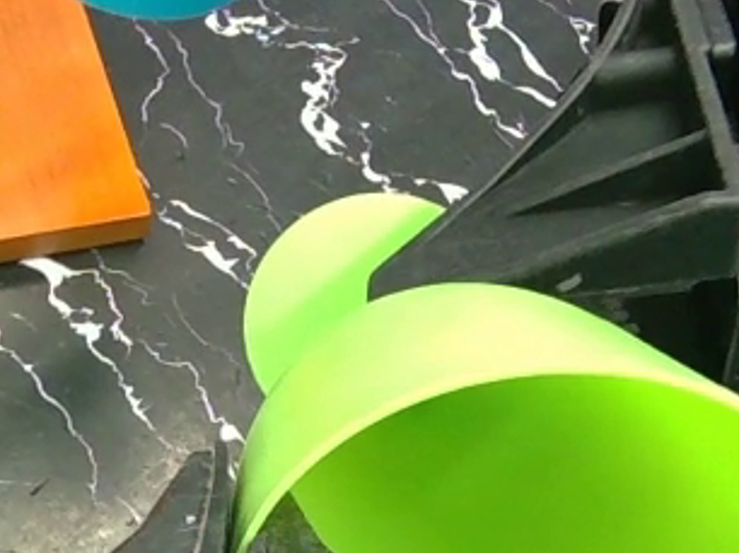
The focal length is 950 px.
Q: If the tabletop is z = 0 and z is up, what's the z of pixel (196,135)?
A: About 0mm.
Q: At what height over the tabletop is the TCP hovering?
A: About 205mm.
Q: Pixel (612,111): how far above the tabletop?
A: About 186mm.
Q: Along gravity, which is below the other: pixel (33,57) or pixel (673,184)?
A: Pixel (33,57).
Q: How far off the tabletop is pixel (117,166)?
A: About 21mm.
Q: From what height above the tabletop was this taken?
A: About 346mm.
